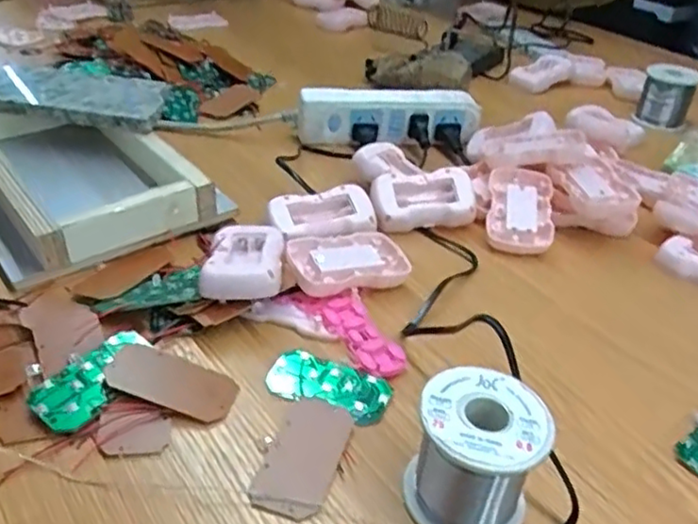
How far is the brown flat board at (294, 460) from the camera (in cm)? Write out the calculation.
Opposite edges: (323, 401), (279, 514)
Physical size ≈ 6.6 cm
Size in pixels = sqrt((323 - 279)^2 + (514 - 401)^2) = 121 px
Focal length ≈ 650 px
Depth = focal length * physical size / size in pixels = 650 * 6.6 / 121 = 35.5 cm
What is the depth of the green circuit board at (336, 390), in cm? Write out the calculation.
Opposite edges: (271, 365), (386, 407)
Physical size ≈ 7.5 cm
Size in pixels = sqrt((386 - 271)^2 + (407 - 365)^2) = 122 px
Depth = focal length * physical size / size in pixels = 650 * 7.5 / 122 = 40.0 cm
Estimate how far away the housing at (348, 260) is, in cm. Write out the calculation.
Opposite edges: (291, 270), (408, 258)
Physical size ≈ 8.8 cm
Size in pixels = sqrt((408 - 291)^2 + (270 - 258)^2) = 118 px
Depth = focal length * physical size / size in pixels = 650 * 8.8 / 118 = 48.5 cm
